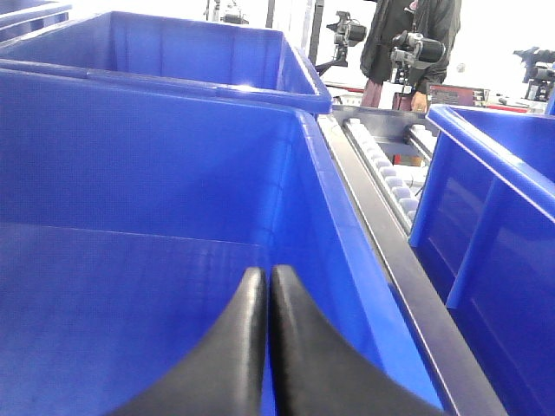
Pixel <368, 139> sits 88 cm from the camera.
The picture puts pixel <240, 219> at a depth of 45 cm.
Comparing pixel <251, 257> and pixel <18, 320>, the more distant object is pixel <251, 257>.
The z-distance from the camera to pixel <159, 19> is 83 cm.
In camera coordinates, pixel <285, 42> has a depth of 77 cm.
